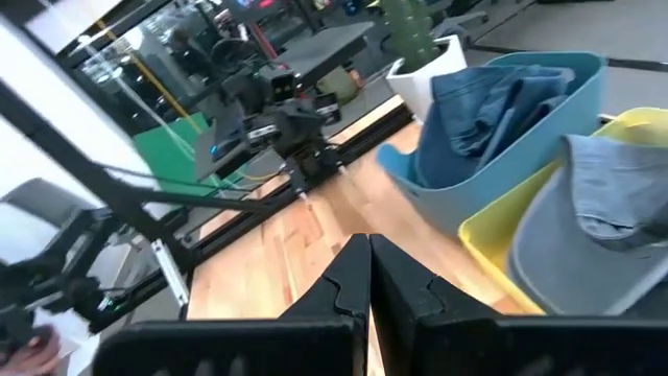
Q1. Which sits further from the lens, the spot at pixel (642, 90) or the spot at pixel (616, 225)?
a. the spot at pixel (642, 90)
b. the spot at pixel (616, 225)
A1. a.

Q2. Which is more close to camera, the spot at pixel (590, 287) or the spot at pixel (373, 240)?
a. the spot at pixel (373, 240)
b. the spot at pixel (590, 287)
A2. a.

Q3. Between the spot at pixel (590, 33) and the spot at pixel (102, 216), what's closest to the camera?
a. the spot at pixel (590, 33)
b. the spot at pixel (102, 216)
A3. b.

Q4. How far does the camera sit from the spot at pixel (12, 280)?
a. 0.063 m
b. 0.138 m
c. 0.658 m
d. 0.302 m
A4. c.

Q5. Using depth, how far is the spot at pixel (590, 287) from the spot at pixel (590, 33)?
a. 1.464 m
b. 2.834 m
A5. b.

